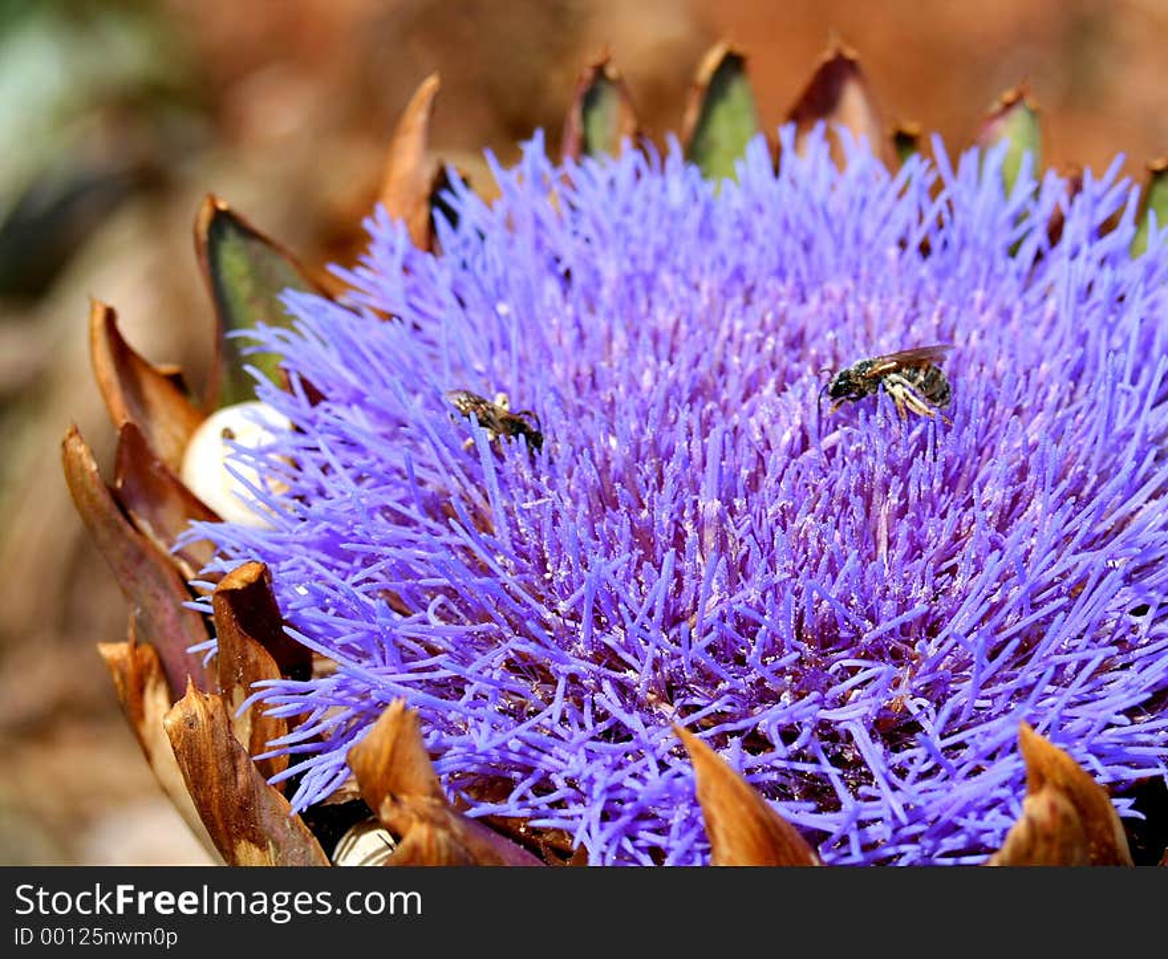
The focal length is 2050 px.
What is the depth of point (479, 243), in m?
0.193
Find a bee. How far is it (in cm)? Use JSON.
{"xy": [896, 381], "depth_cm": 16.2}
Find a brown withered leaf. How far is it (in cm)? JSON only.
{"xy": [138, 572], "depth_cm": 17.5}
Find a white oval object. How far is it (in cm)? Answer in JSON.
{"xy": [218, 454], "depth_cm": 18.7}
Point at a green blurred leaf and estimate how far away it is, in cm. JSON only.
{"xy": [243, 297], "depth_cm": 19.5}
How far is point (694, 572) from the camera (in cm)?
15.5
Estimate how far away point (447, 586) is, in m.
0.160
